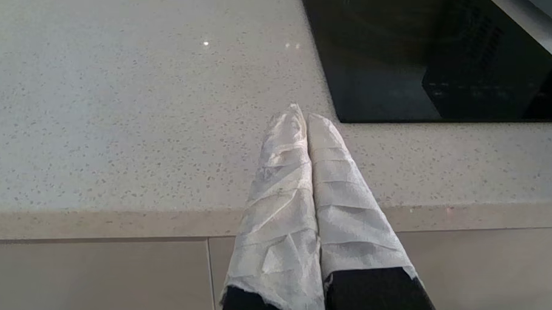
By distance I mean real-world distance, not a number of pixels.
Query: distance from the point at [474, 211] to the point at [458, 83]?
Result: 180 millimetres
Query: Depth-wise, which is further back, the point at [463, 158] or the point at [458, 83]?
Result: the point at [458, 83]
Query: Please tell me the depth of the point at [228, 89] as seen from the camera.
Result: 409 millimetres
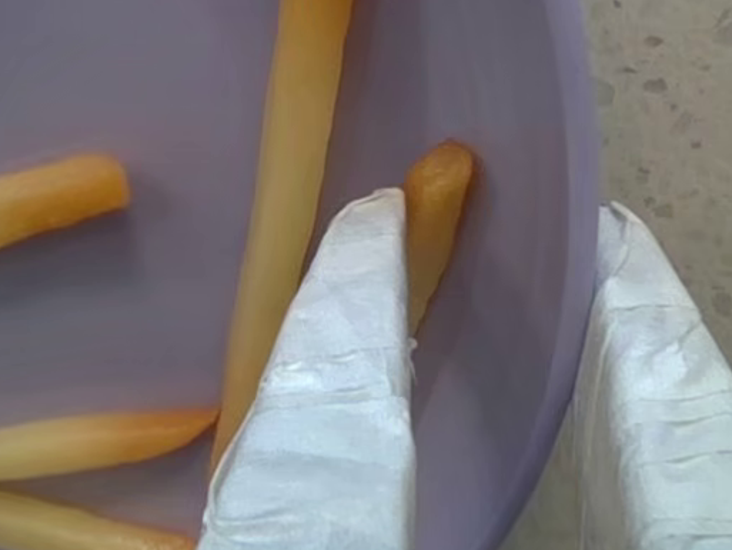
Query: distance from the point at [699, 175] to the point at [471, 172]?
Result: 32 millimetres
Query: Depth-wise, which is further back, the point at [23, 377] or the point at [438, 175]?
Result: the point at [23, 377]
Query: Please tell me the depth of the point at [323, 43] as seen from the camera.
Result: 123 millimetres
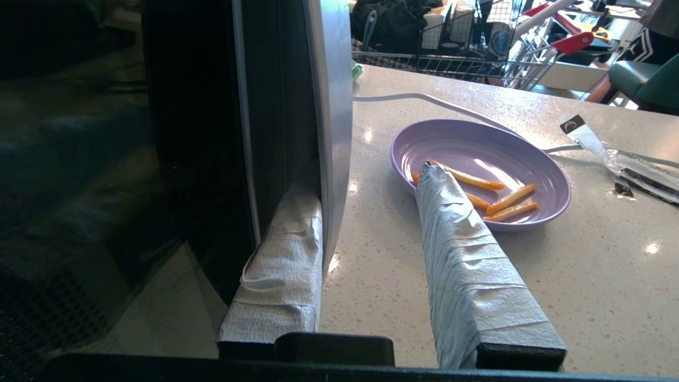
Query: distance from the point at [651, 157] to the point at [555, 301]?
Result: 338 millimetres
Query: Depth-wise, which is further back, the point at [604, 173] or the point at [555, 301]?
Result: the point at [604, 173]
Query: Please tell me the depth of the point at [359, 122] as seen from the camera.
Result: 493 millimetres
